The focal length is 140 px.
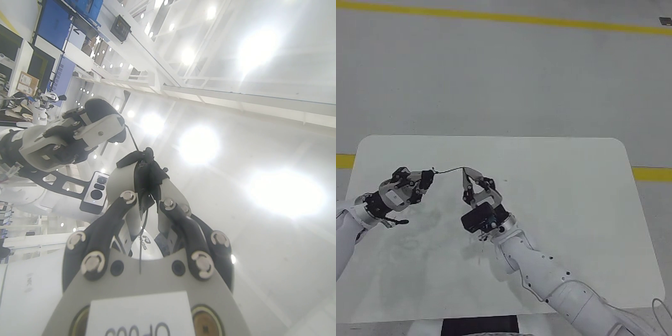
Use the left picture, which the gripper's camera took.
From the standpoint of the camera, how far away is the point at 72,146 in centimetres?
14.2

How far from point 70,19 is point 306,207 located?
7.21m

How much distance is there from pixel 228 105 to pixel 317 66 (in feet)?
4.10

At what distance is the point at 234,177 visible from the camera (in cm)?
290.6

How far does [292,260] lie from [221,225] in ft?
3.25

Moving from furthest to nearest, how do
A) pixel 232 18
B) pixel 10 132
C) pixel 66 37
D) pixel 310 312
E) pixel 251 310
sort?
pixel 66 37 > pixel 232 18 > pixel 251 310 > pixel 310 312 > pixel 10 132

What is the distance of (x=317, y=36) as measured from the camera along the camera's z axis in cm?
234.6

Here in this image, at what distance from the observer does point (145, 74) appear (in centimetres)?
493.3

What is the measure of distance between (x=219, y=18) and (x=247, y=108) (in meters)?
2.40

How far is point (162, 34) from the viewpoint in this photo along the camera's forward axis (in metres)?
4.65

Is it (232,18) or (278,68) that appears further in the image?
(232,18)

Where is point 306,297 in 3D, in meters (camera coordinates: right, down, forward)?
(1.749, 1.657, 2.075)

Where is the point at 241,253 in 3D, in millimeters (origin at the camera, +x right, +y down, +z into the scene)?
(1229, 1458, 2619)

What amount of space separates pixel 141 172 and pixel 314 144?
3.01 metres

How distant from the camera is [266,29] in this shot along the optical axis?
2.83m

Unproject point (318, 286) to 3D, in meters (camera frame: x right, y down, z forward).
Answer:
(1.833, 1.472, 2.019)

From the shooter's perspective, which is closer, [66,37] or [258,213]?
[258,213]

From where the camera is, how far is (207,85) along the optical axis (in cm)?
359.7

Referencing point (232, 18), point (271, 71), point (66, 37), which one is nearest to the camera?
point (271, 71)

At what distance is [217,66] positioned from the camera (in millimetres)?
3443

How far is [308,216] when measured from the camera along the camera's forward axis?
2179 mm

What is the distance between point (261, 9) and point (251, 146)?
2.61 meters

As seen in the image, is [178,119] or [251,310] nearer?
[251,310]
